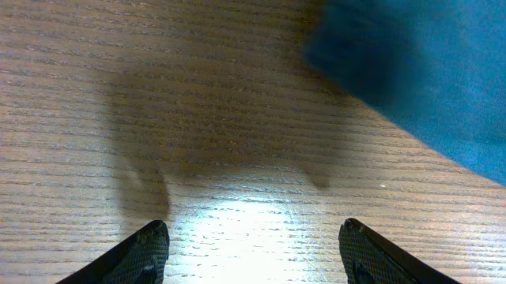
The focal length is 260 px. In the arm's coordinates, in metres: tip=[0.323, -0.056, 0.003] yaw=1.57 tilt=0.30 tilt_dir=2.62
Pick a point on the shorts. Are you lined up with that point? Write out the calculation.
Shorts: pixel (428, 71)
Going straight down, the gripper lands at: (247, 214)
Offset right in the picture ≈ 0.076 m
Offset up in the picture ≈ 0.061 m
Picture right, in the arm's axes = (cos(yaw), sin(yaw)) = (cos(1.57), sin(1.57)) = (0.001, 1.000)
Picture up, in the arm's axes = (-sin(yaw), cos(yaw)) = (-1.000, 0.001)
Move = offset right * picture right + offset up * picture up = 0.076 * (0.001, 1.000) + 0.061 * (-1.000, 0.001) = (-0.061, 0.076) m
Goal = tip + move = (0.323, -0.056) + (-0.061, 0.076) = (0.262, 0.020) m
Distance to move = sqrt((-0.061)^2 + 0.076^2) = 0.097 m
Lined up (within 0.02 m)? 0.097 >= 0.02, so no
